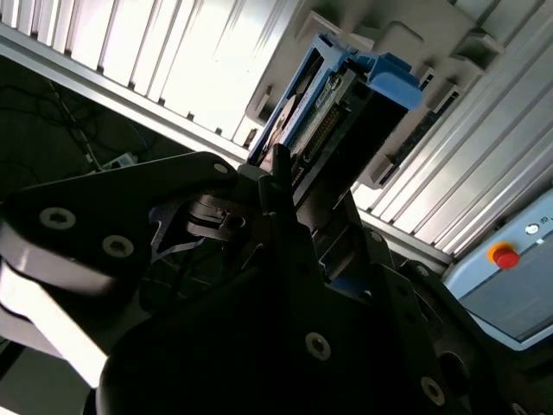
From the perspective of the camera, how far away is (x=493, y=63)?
0.348m

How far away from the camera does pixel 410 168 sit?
17.91 inches

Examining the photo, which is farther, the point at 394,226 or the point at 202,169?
the point at 394,226

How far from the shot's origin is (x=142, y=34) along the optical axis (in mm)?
388

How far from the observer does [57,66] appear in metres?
0.416

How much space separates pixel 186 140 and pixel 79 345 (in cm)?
40.9

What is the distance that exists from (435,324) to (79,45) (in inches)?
18.20

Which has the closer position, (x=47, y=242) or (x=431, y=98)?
(x=47, y=242)

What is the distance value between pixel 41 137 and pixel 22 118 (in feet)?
0.301

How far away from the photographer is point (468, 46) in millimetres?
360

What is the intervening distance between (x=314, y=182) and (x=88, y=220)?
0.084 m

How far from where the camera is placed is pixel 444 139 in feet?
1.419

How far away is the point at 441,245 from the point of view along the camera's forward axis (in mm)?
513

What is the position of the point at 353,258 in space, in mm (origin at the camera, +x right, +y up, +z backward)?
(27, -18, -119)

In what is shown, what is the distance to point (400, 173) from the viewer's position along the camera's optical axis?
0.459 metres

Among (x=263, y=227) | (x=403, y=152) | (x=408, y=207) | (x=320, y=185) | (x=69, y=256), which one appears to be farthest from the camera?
(x=408, y=207)

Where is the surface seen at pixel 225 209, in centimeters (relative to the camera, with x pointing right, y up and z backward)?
(-1.6, -0.1, -10.9)

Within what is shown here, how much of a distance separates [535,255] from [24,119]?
1.640 m

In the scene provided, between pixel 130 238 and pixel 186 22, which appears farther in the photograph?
pixel 186 22

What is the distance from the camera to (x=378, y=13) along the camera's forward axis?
0.363 meters

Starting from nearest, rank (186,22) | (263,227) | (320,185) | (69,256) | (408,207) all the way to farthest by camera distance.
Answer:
1. (69,256)
2. (263,227)
3. (320,185)
4. (186,22)
5. (408,207)

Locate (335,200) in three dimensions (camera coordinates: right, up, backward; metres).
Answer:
(0.024, 0.002, -0.137)

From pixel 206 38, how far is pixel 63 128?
3.973 ft
